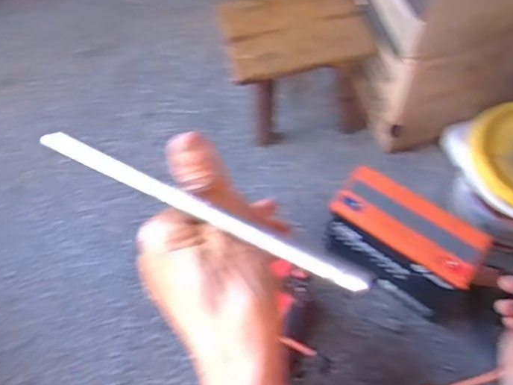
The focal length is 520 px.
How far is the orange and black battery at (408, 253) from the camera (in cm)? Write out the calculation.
Endpoints: (332, 200), (472, 284)
Actual size ≈ 22.8 cm
Size in pixels = sqrt((472 - 332)^2 + (284 - 200)^2) = 163 px
Depth = focal length * actual size / size in pixels = 520 * 22.8 / 163 = 72.7 cm
